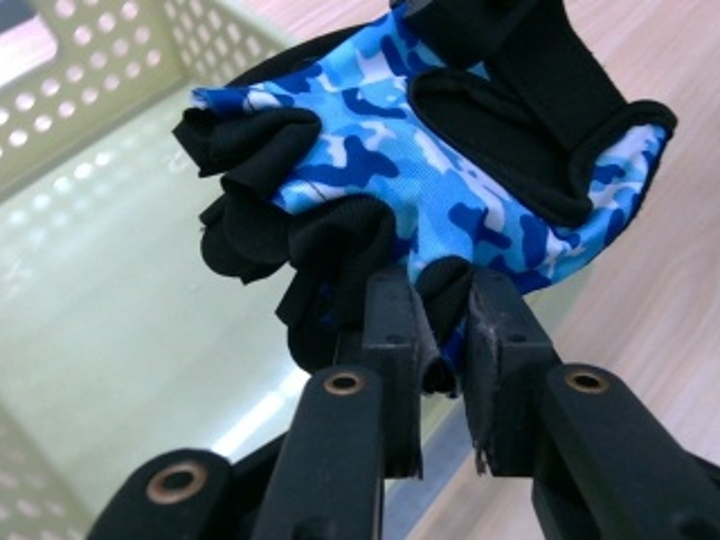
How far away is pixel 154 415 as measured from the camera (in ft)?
0.761

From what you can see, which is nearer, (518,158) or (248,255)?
(248,255)

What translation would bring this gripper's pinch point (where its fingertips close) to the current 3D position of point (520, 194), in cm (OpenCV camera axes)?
(2.1, -2.5, 0.5)

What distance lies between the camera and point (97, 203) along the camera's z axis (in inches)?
11.32

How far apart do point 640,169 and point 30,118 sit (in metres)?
0.304

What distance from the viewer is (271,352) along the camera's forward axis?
0.799 ft

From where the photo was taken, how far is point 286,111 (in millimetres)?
89

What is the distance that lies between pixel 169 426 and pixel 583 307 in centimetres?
21.3

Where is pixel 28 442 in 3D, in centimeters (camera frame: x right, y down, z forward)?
(-14.8, 7.7, 22.7)

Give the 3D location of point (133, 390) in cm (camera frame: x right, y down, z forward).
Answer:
(-10.6, 5.7, 23.8)

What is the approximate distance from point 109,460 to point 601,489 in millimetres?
230

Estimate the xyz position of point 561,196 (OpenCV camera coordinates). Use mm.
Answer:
(51, -19, 120)

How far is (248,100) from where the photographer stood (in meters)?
0.089

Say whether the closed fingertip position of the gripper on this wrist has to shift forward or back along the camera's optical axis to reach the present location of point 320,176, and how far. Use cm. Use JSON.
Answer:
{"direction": "back", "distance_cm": 2.2}

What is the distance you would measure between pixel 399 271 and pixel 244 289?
0.182 meters

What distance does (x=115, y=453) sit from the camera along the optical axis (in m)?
0.225

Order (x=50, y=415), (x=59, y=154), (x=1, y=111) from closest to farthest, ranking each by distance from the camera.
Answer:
(x=50, y=415)
(x=1, y=111)
(x=59, y=154)

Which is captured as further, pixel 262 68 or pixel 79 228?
pixel 79 228

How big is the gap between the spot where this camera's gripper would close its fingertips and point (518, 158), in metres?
0.043

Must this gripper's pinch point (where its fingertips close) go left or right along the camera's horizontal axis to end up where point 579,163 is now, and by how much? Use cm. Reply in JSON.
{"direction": "right", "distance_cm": 4.0}

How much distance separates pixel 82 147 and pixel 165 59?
74 mm

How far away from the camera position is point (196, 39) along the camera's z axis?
28.8cm

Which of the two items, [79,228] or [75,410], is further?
[79,228]

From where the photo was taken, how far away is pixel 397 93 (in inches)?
4.60

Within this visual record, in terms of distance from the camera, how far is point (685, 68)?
33.3cm

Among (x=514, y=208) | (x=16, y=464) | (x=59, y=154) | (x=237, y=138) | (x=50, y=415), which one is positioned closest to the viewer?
(x=237, y=138)

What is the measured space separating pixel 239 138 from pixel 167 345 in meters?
0.185
